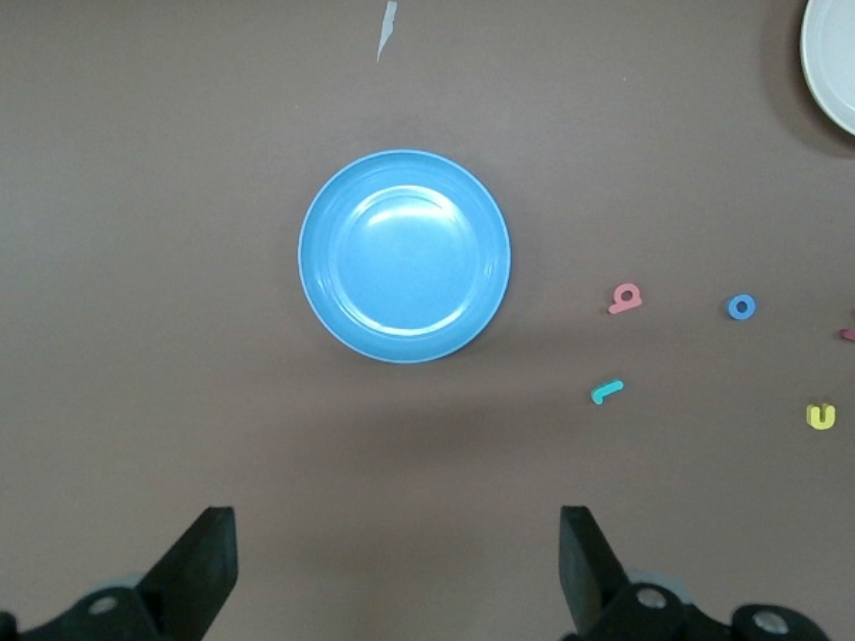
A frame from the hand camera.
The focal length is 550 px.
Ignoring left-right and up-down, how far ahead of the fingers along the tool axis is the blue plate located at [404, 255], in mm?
Something like 374 mm.
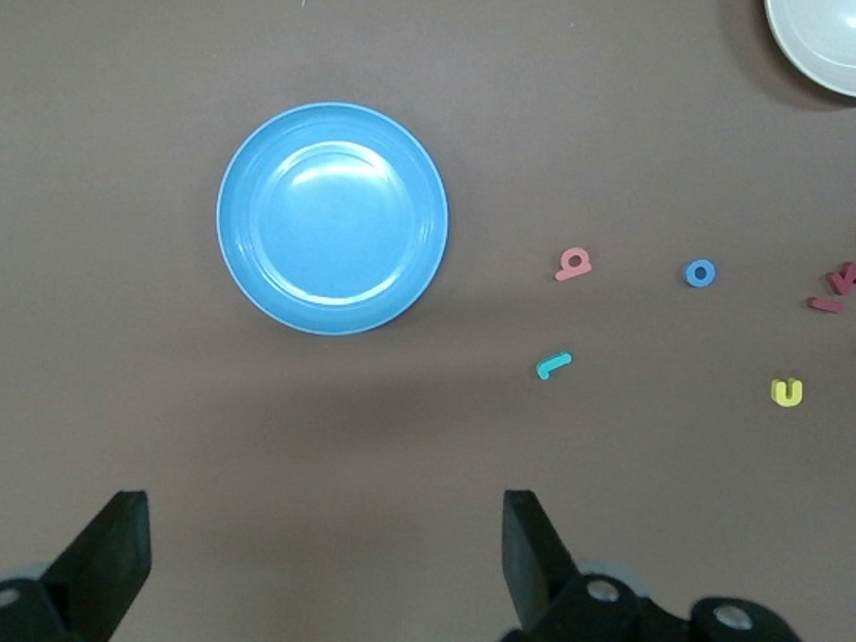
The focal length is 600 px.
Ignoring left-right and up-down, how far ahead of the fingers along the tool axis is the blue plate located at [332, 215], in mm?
Something like 374 mm.
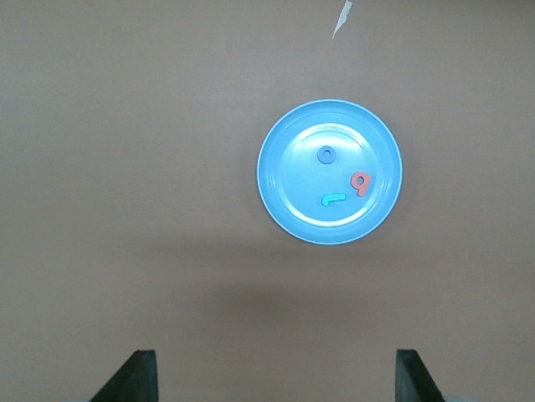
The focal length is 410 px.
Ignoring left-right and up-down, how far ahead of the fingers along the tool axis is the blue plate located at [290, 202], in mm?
Something like 413 mm.
